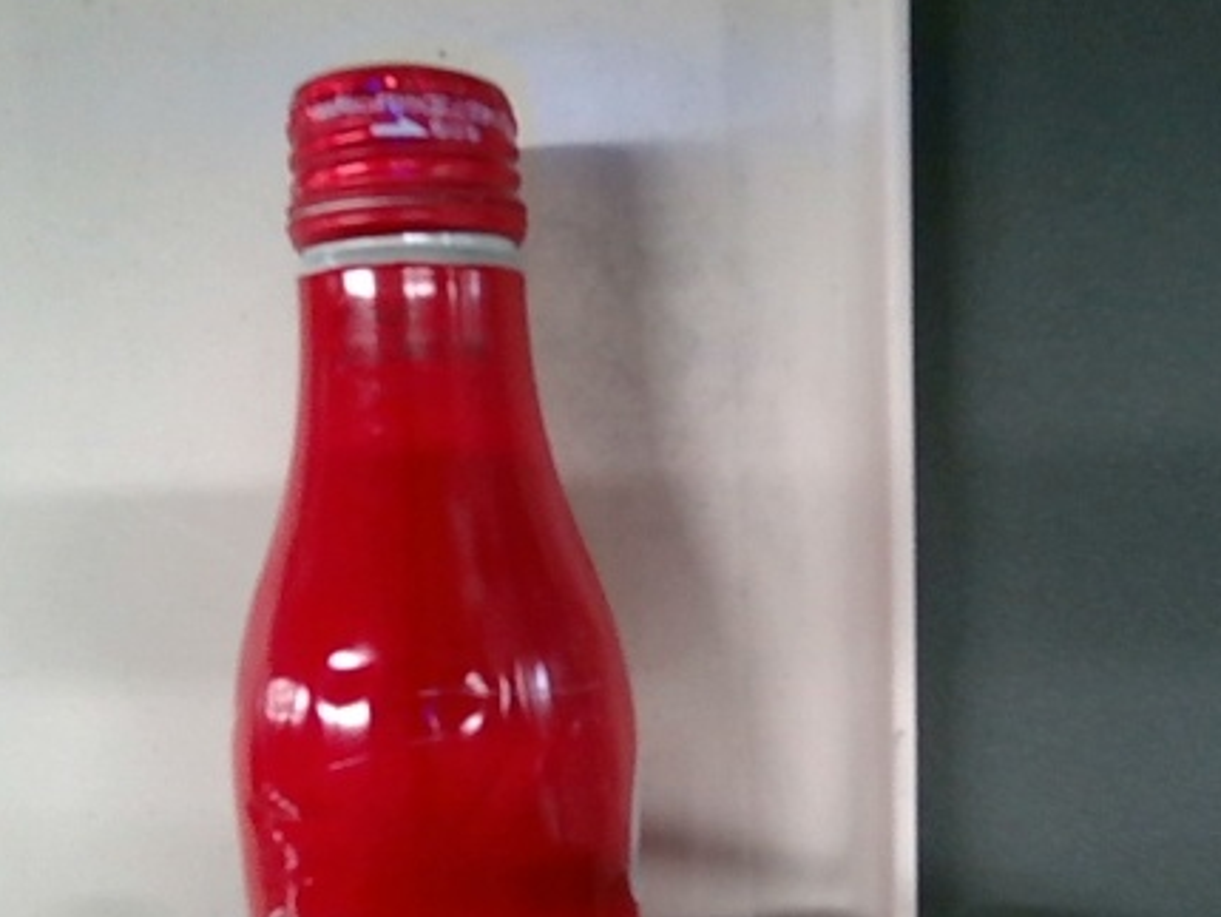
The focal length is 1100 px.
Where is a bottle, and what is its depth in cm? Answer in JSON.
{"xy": [433, 733], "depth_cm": 12.1}
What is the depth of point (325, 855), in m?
0.123
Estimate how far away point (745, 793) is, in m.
0.173
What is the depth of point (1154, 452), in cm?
15.6
